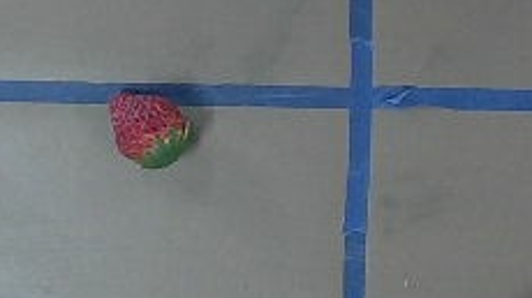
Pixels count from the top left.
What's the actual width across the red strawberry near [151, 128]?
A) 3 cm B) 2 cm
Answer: A) 3 cm
